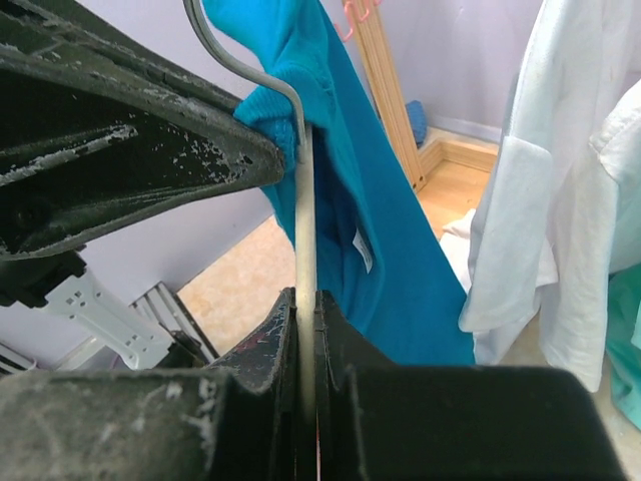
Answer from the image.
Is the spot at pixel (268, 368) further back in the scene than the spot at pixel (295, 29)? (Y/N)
N
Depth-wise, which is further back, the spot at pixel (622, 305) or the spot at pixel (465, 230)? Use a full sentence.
Measured from the camera, the farther of the spot at pixel (622, 305) and the spot at pixel (465, 230) is the spot at pixel (465, 230).
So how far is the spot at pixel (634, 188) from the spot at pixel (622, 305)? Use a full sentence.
The real-world distance between the spot at pixel (634, 188) and the spot at pixel (622, 305) is approximately 11.6 in.
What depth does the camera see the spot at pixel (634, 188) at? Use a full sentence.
From the lens, the spot at pixel (634, 188) is about 9.6 in away.
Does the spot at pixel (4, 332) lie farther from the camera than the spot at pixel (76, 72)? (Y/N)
Y
